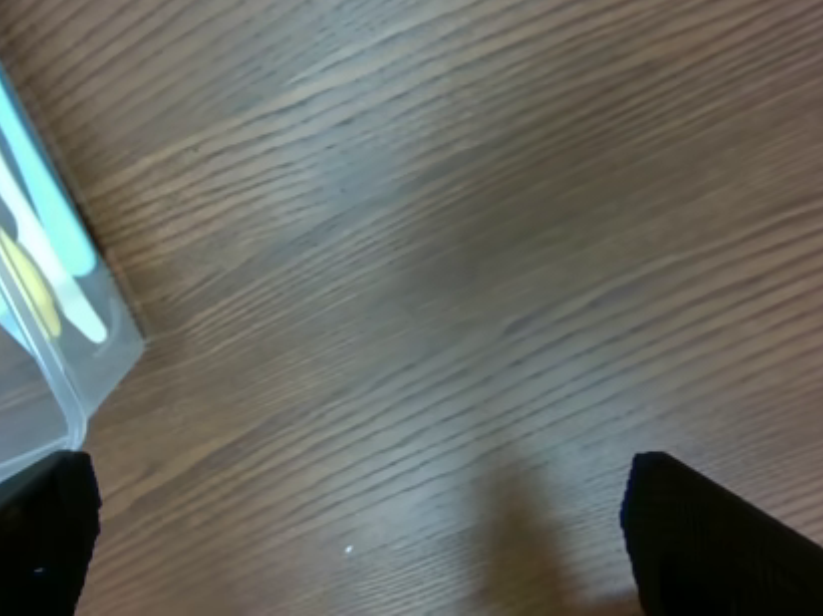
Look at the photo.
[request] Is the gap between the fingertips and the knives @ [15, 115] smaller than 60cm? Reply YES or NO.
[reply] YES
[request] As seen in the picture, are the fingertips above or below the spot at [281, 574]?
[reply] above
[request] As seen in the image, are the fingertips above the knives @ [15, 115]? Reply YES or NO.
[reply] NO
